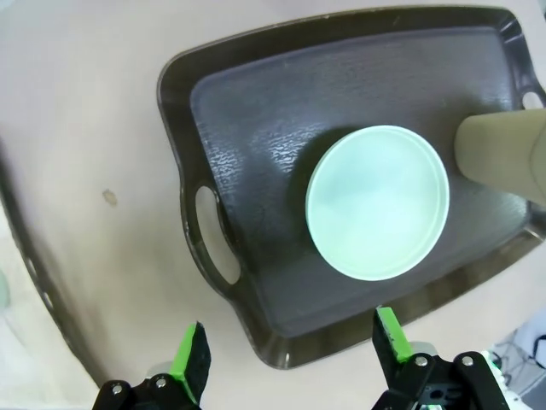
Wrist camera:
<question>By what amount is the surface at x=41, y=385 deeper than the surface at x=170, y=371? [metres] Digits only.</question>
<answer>0.130</answer>
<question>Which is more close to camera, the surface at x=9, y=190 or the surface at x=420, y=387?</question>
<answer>surface at x=420, y=387</answer>
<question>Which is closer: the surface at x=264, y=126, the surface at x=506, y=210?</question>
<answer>surface at x=264, y=126</answer>
